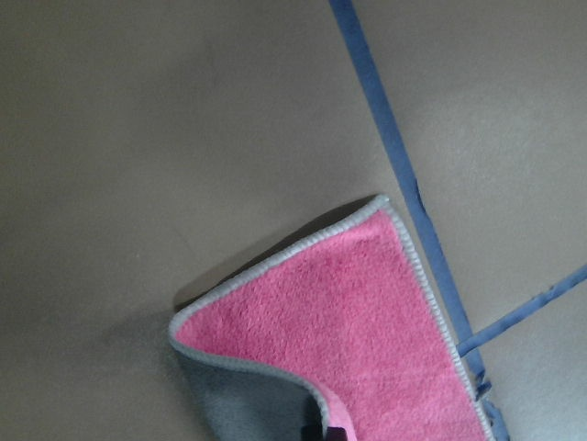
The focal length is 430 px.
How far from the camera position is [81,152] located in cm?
18.6

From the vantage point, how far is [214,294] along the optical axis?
214 millimetres

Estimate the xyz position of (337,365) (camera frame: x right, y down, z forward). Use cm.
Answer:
(2.5, 8.0, 23.9)

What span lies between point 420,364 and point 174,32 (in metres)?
0.220

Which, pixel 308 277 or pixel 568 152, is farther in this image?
pixel 568 152

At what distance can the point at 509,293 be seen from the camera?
10.28 inches

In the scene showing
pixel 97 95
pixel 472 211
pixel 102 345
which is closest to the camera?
pixel 97 95

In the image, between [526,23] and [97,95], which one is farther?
[526,23]

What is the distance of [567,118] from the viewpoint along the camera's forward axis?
0.792ft

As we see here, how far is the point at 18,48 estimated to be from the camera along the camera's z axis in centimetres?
17.1

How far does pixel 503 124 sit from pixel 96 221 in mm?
215

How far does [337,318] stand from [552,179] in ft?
0.491

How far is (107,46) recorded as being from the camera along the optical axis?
0.586 feet

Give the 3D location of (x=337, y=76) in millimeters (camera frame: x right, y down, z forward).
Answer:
(21, -70, 205)

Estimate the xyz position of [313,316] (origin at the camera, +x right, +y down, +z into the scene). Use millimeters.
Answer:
(10, 50, 228)

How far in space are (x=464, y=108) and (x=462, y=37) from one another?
3.5cm

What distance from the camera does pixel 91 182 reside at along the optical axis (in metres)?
0.190

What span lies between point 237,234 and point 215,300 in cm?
3.5

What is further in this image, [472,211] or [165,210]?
[472,211]

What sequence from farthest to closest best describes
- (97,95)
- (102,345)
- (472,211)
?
(472,211)
(102,345)
(97,95)

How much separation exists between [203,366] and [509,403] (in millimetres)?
214

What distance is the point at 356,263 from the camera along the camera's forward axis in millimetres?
227

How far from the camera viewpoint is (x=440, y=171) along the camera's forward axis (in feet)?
0.755
